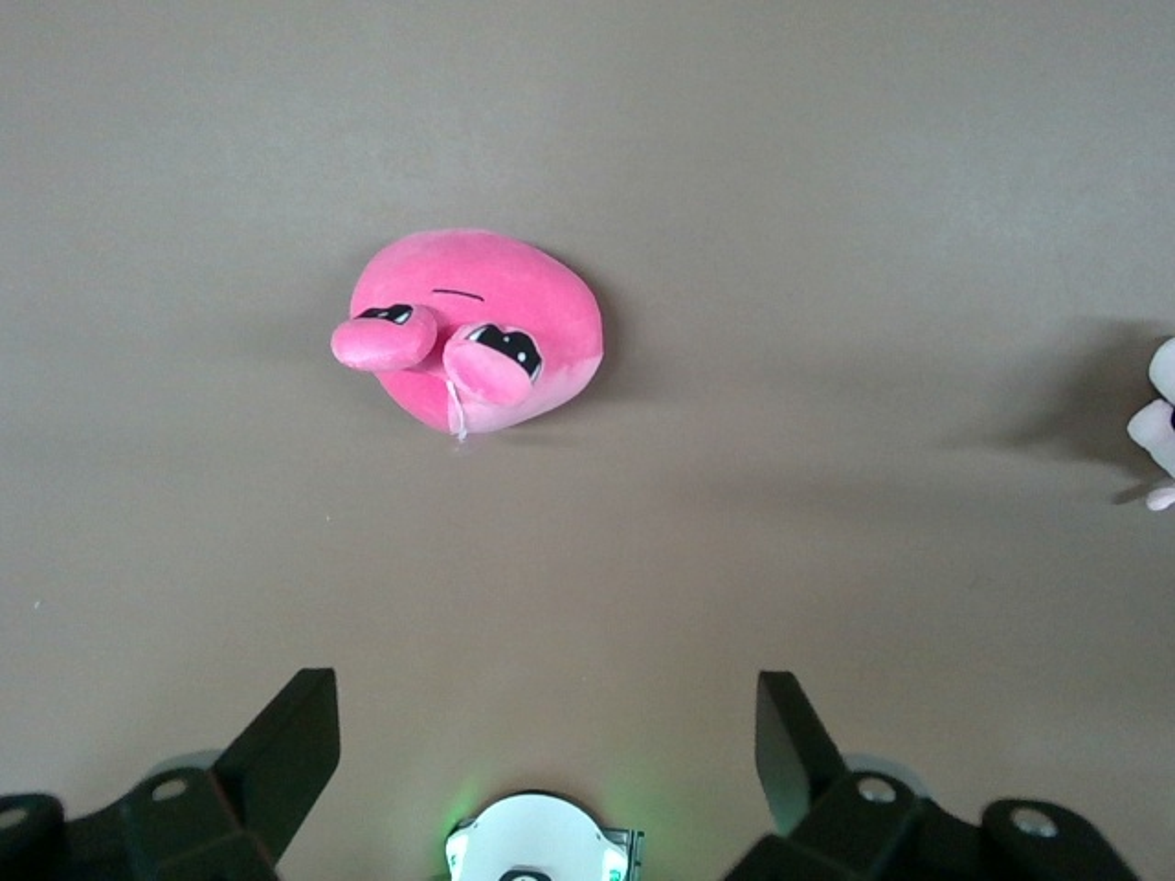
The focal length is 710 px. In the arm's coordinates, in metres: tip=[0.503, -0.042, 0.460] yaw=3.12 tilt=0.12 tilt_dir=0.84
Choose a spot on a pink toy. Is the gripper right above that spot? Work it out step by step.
Pink toy: at (480, 331)
Going straight down, the gripper lands at: (623, 427)
Offset right in the picture ≈ -0.074 m
Offset up in the picture ≈ 0.083 m
Picture right, in the arm's axes = (cos(yaw), sin(yaw)) = (cos(3.12), sin(3.12)) = (-1.000, 0.022)
Picture up, in the arm's axes = (-sin(yaw), cos(yaw)) = (-0.022, -1.000)
Move = offset right × picture right + offset up × picture up = -0.074 × (-1.000, 0.022) + 0.083 × (-0.022, -1.000) = (0.072, -0.085) m
New position = tip + move = (0.503, -0.042) + (0.072, -0.085) = (0.575, -0.127) m
Distance to move = √(0.072² + (-0.085)²) = 0.111 m
Lined up (within 0.02 m)? 0.111 ≥ 0.02, so no
